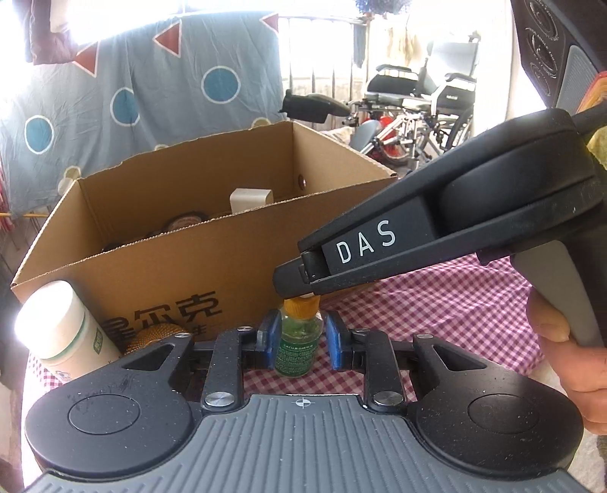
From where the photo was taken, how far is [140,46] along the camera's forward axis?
93.6 cm

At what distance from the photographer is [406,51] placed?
59.61 inches

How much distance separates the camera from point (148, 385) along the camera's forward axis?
60 millimetres

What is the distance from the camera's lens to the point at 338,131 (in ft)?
5.057

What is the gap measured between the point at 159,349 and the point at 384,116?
5.392 feet

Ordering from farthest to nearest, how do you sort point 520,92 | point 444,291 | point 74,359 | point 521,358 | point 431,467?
point 520,92 > point 444,291 > point 521,358 > point 74,359 > point 431,467

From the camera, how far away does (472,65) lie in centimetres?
101.3

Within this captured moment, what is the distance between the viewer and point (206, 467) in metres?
0.039

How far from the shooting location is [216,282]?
186mm

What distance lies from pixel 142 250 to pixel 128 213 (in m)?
0.220

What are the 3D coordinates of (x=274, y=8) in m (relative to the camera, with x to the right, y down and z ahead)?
(-0.165, -1.319, 1.127)

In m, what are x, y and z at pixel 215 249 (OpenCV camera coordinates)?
(-0.055, 0.000, 0.170)

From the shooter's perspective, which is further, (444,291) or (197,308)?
(444,291)

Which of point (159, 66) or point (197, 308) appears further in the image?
point (159, 66)

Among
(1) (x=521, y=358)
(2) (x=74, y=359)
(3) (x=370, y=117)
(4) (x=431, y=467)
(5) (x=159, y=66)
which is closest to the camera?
(4) (x=431, y=467)

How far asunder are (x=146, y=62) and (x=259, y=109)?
26.82 inches

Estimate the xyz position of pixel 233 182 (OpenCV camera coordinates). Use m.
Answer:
(-0.094, -0.088, 0.359)

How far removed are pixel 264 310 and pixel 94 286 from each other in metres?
0.131

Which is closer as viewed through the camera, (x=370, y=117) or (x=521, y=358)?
(x=521, y=358)

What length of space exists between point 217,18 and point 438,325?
156.7 cm

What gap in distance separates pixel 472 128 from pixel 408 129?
11.66 inches

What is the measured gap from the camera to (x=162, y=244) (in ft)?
0.500

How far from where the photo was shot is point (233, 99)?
1.320 m
